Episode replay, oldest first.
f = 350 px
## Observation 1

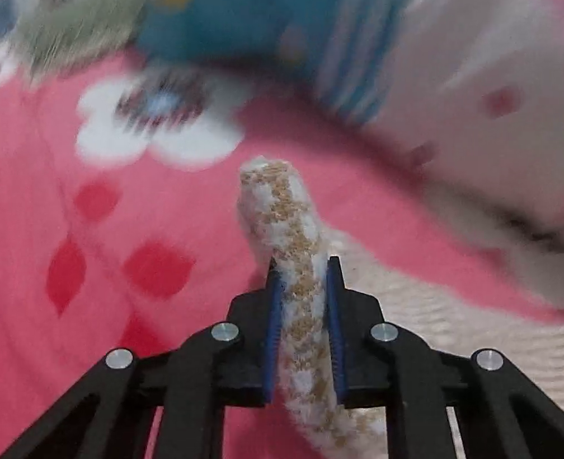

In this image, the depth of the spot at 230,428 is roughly 16.9 cm.
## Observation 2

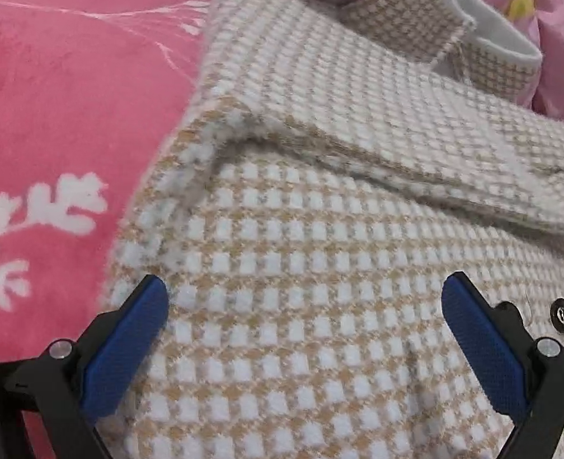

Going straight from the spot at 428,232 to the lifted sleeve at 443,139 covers 7.5 cm.
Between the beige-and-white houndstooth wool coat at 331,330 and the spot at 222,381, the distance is 4.6 cm.
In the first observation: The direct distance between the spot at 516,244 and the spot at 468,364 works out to 27.6 cm.
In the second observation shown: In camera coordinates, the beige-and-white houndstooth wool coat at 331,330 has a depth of 12.9 cm.
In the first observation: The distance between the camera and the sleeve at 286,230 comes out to 12.4 cm.
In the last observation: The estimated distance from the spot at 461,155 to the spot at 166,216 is 18.4 cm.
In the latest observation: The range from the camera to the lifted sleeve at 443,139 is 20.6 cm.
